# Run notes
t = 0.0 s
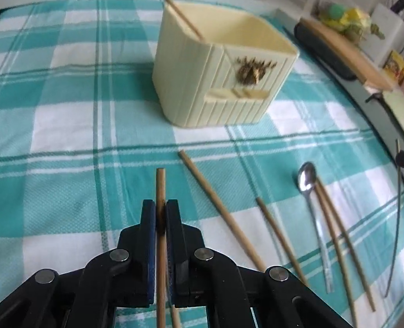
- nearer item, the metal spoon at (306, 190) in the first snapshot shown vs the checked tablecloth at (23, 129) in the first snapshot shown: The checked tablecloth.
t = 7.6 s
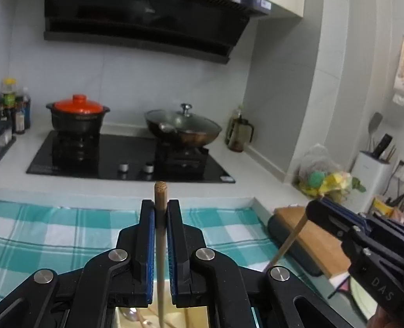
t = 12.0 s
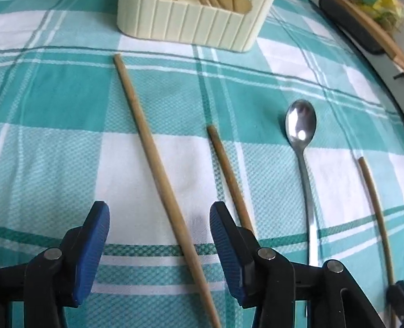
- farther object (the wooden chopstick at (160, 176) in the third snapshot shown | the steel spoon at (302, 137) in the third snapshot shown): The steel spoon.
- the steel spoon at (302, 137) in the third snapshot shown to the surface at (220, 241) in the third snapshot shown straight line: 13.4 centimetres.
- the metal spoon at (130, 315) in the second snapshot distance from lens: 31.6 centimetres.
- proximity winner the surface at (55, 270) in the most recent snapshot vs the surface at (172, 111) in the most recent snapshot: The surface at (55, 270) in the most recent snapshot.
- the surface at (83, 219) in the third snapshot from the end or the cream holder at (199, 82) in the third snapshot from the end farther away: The cream holder at (199, 82) in the third snapshot from the end.
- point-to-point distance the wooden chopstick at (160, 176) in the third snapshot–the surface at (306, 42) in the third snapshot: 34.9 centimetres.
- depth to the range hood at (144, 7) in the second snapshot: 78.8 centimetres.
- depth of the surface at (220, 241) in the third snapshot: 10.4 centimetres.
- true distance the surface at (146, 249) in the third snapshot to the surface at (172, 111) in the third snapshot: 10.2 centimetres.
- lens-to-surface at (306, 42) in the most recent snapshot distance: 33.9 centimetres.
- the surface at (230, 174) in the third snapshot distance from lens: 16.0 centimetres.
